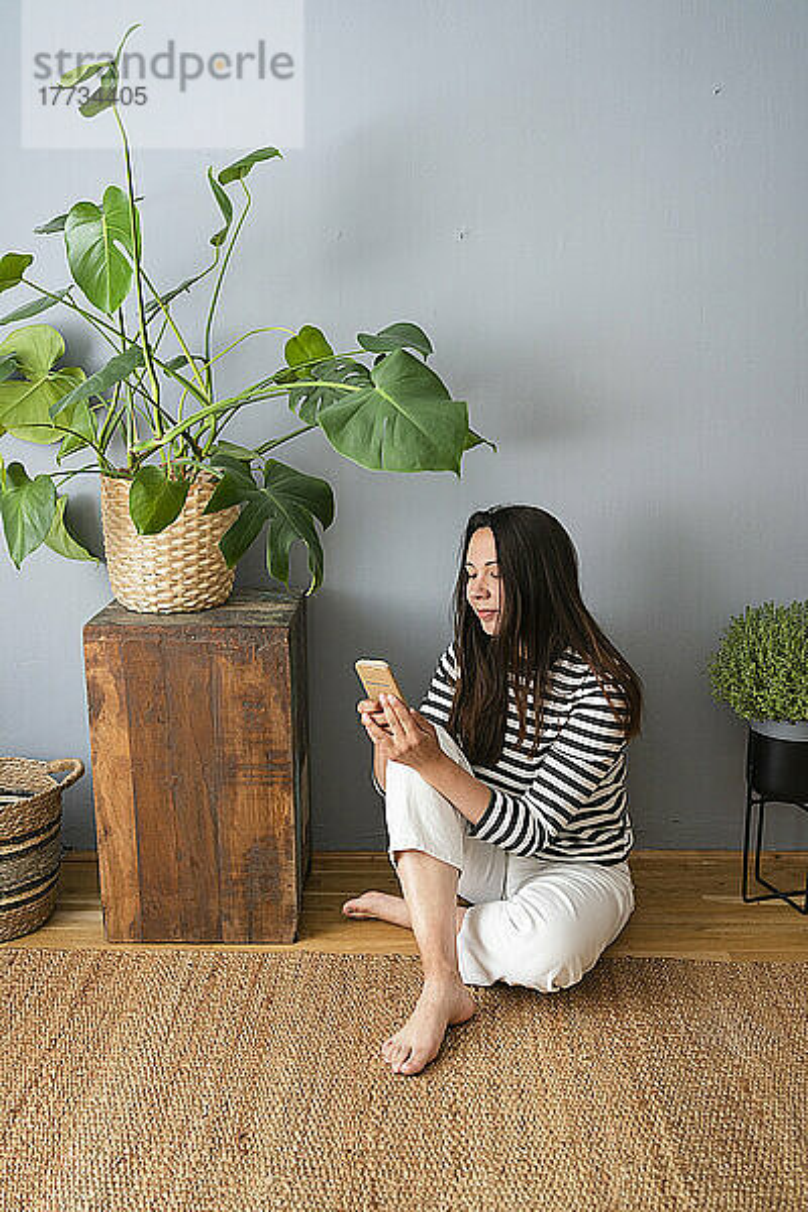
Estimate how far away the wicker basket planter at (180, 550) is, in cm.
222.3
